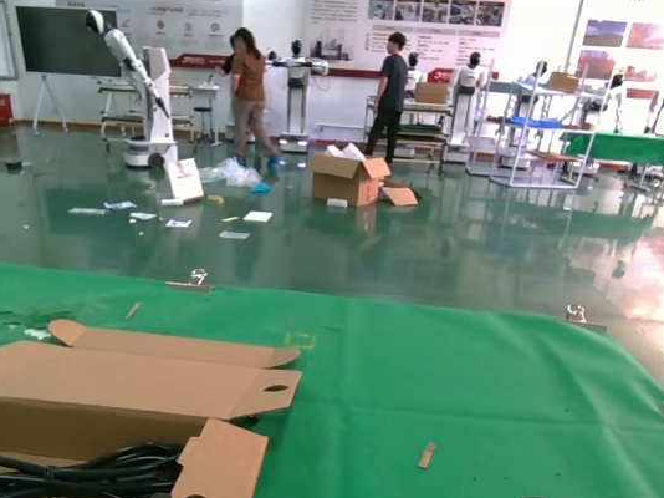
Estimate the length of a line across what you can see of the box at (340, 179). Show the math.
Actual size ≈ 56.6 cm
Edge pixels: (313, 177), (379, 183)
Size in pixels = √((379 − 313)² + (183 − 177)²) = 66 px
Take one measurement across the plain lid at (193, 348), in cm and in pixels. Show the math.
Actual size ≈ 29.2 cm
Edge pixels: (52, 331), (292, 360)
Size in pixels = √((292 − 52)² + (360 − 331)²) = 242 px
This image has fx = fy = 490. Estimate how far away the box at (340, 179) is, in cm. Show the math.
Distance = focal length × actual size ÷ size in pixels = 490 × 56.6 ÷ 66 = 420.2 cm
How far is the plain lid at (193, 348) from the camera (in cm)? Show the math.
Distance = focal length × actual size ÷ size in pixels = 490 × 29.2 ÷ 242 = 59.1 cm
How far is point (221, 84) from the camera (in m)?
5.57
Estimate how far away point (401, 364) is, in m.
0.59
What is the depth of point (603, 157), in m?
4.55
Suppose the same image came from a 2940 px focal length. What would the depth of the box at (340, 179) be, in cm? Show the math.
Distance = focal length × actual size ÷ size in pixels = 2940 × 56.6 ÷ 66 = 2521.3 cm
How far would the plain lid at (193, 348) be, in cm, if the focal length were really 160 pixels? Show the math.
Distance = focal length × actual size ÷ size in pixels = 160 × 29.2 ÷ 242 = 19.3 cm
